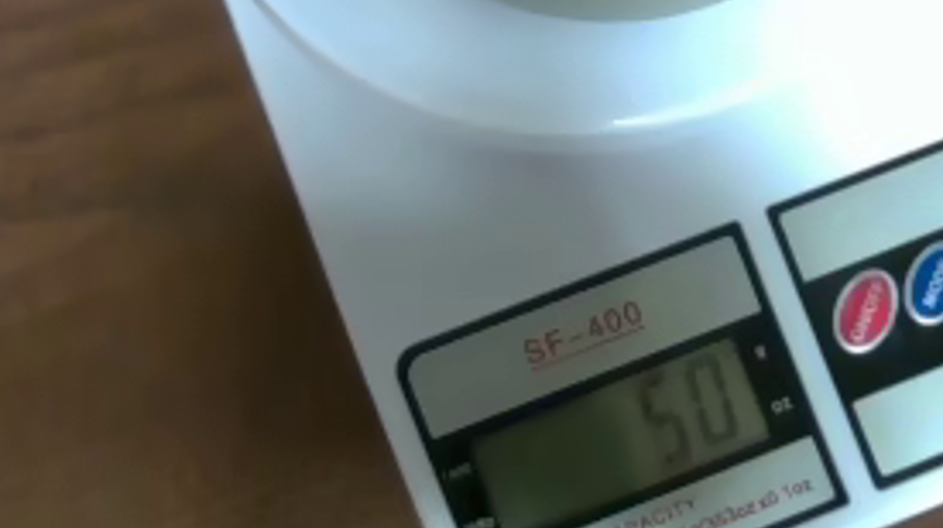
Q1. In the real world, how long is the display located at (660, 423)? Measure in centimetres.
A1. 5.1

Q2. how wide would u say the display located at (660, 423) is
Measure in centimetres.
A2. 2.1

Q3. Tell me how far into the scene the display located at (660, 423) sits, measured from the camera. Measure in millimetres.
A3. 204

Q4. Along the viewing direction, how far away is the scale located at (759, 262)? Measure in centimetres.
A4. 20.6

